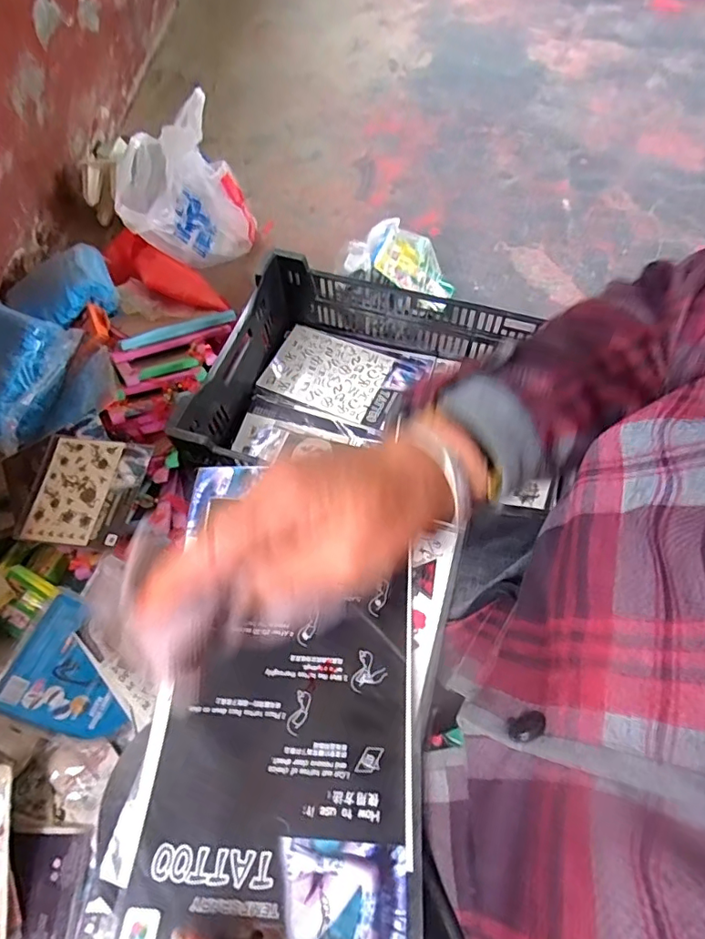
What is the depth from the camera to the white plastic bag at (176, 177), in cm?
104.6
